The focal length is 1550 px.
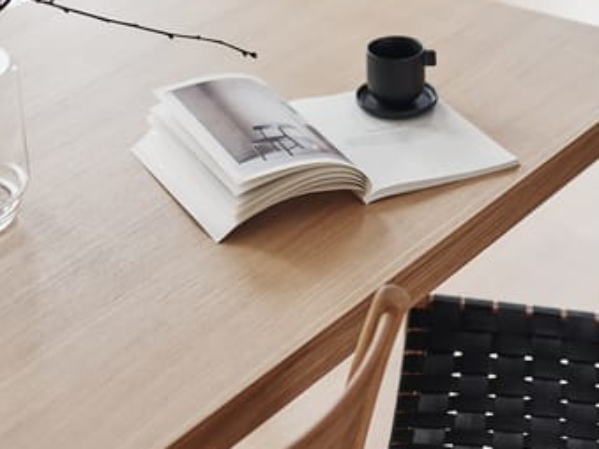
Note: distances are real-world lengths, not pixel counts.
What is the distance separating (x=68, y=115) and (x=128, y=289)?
1.39 feet

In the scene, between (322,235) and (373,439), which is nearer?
(322,235)

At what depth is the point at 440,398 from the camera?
1.90 meters

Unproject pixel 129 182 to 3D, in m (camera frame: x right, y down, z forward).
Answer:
(-0.20, -0.05, 1.86)

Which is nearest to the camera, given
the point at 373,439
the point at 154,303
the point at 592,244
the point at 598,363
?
the point at 154,303

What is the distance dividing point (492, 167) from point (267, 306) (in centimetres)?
38

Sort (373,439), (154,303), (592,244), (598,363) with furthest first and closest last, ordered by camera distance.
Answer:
(592,244) > (373,439) > (598,363) > (154,303)

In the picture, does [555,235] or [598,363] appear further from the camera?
[555,235]

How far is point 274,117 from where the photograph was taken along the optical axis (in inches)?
74.0

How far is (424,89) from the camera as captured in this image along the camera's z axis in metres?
2.00

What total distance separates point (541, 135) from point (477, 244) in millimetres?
188

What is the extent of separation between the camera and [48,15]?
7.53 ft

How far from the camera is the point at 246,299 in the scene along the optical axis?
5.41ft

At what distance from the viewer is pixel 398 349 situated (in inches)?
106

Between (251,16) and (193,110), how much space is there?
1.32 feet

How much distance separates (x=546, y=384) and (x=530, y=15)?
600 millimetres

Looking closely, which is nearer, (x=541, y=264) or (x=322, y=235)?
(x=322, y=235)

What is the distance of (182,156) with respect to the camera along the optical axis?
1.87 metres

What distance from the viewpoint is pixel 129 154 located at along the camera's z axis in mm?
1920

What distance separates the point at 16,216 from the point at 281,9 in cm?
64

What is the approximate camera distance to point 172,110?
6.25ft

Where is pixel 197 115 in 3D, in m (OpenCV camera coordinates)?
(-0.12, -0.13, 1.88)

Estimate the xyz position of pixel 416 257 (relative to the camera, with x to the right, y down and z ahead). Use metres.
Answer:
(0.13, 0.04, 1.71)
